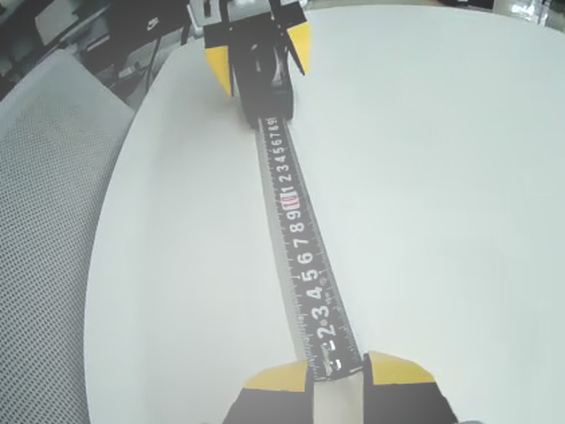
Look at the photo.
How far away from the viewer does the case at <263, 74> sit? 20.7 cm.
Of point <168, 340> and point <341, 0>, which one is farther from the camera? Point <341, 0>.
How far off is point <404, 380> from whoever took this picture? 7.4 cm.
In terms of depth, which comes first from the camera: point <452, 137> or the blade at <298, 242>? The blade at <298, 242>.
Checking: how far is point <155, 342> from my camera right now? 15.1 cm.
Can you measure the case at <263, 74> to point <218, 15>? 7.4 cm.
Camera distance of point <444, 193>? 16.9 cm.
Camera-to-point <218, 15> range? 19.8 cm.
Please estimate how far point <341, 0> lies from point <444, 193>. 429.1 cm.
